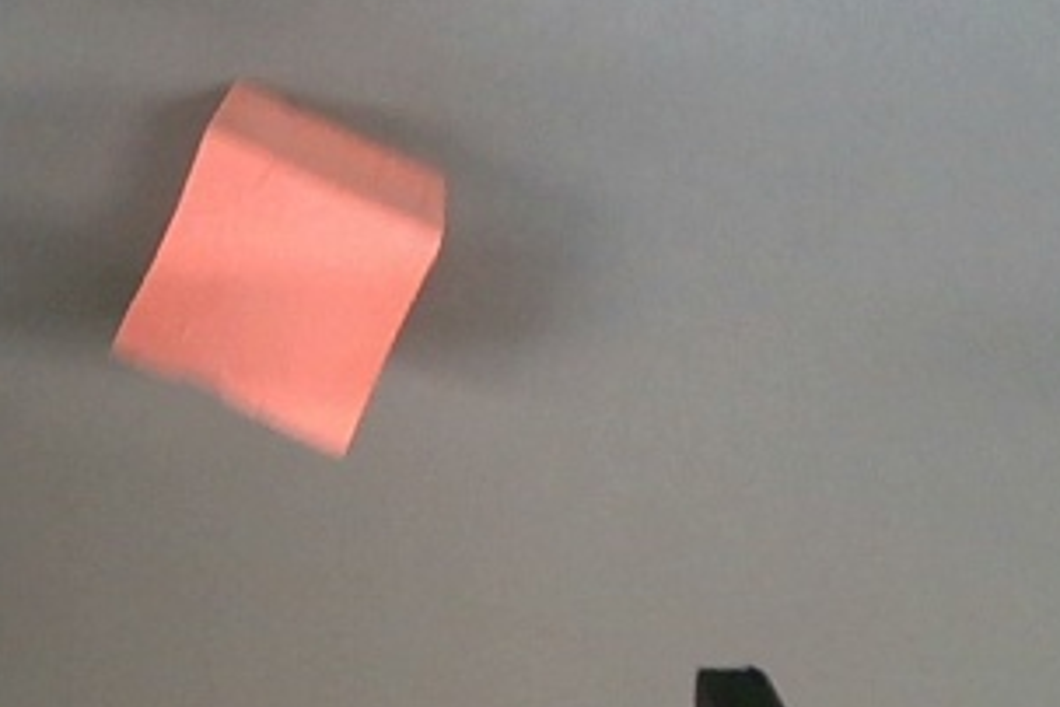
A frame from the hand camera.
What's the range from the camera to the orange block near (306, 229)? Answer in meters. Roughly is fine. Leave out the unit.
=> 0.32
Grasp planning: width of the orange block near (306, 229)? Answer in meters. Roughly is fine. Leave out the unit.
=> 0.06
